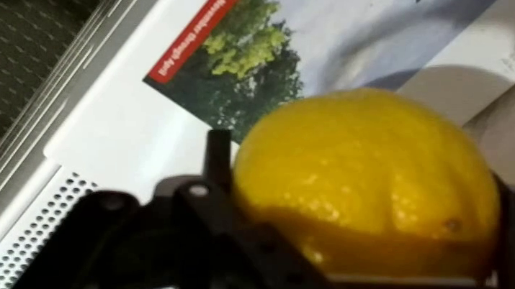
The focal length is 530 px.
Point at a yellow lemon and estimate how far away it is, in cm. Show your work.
Position in the image: (369, 162)
Endpoints: (234, 186), (496, 186)
Apparent size = 496 - 234 = 262 px
Actual size: about 6.5 cm
Depth = focal length * actual size / apparent size = 530 * 6.5 / 262 = 13.1 cm
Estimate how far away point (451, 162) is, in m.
0.13
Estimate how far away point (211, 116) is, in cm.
19.8
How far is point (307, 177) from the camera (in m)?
0.13
